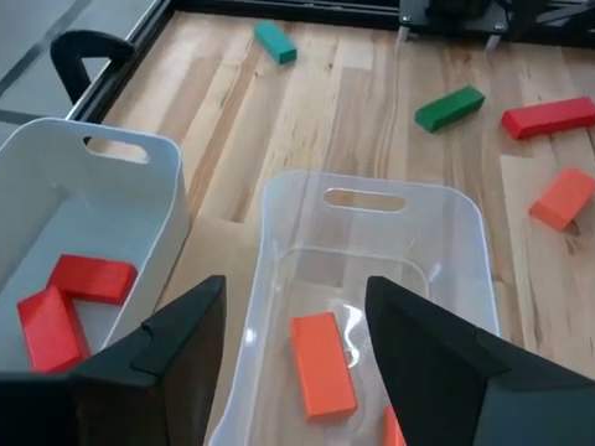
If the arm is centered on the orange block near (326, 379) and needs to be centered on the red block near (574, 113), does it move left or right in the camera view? right
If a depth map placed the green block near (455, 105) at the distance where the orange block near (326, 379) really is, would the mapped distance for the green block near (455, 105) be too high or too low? too low
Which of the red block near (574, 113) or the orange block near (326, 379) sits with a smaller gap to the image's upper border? the red block
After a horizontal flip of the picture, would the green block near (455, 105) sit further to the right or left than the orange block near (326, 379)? left
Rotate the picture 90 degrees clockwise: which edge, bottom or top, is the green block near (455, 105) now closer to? bottom
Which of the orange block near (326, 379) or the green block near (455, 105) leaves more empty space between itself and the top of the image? the orange block
